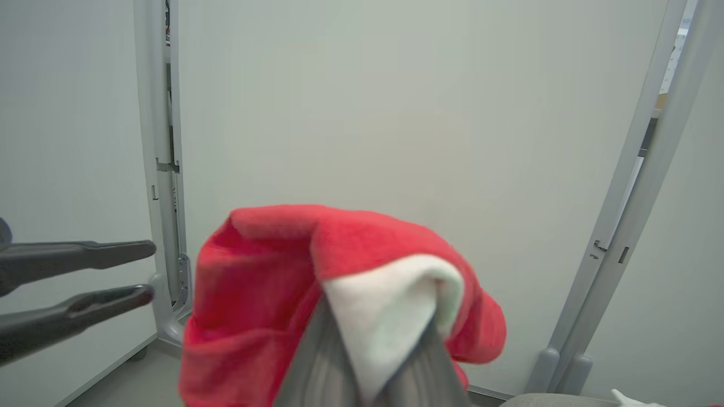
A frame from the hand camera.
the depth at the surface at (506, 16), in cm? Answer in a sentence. The surface at (506, 16) lies at roughly 47.1 centimetres from the camera.
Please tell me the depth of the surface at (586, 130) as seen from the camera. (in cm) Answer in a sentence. The surface at (586, 130) lies at roughly 49.3 centimetres from the camera.
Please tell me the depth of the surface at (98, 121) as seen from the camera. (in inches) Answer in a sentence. Looking through the camera, the surface at (98, 121) is about 18.9 inches away.
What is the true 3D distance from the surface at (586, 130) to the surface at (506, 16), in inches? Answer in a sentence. As the crow flies, the surface at (586, 130) to the surface at (506, 16) is 9.9 inches.
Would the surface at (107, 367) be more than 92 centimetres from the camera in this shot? No
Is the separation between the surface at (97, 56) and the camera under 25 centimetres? No
